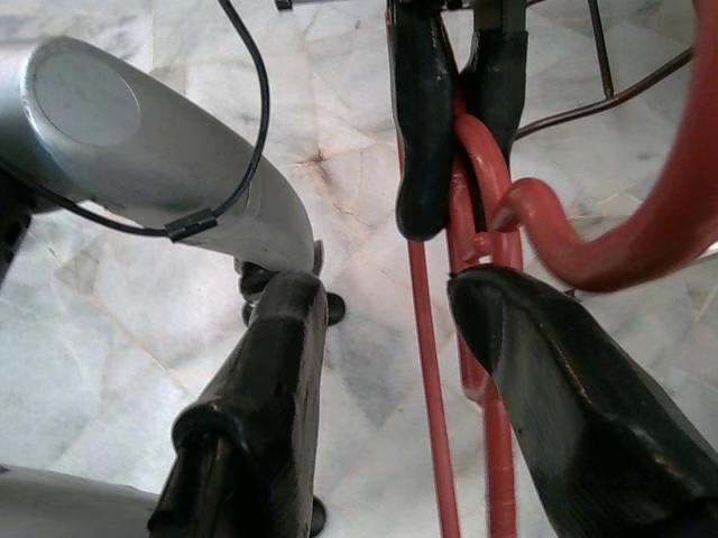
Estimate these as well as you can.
**Question:** Find the distance between the point at (365, 158) and the point at (199, 275).
(A) 43.5 centimetres
(B) 21.5 centimetres
**Answer:** A

**Question:** Depth check: which is nearer the camera, the point at (113, 432) or the point at (609, 197)?
(A) the point at (113, 432)
(B) the point at (609, 197)
**Answer:** A

**Question:** What's the spatial distance between the point at (139, 322) and the point at (609, 197)?
(A) 190.0 centimetres
(B) 99.2 centimetres
(C) 51.8 centimetres
**Answer:** B

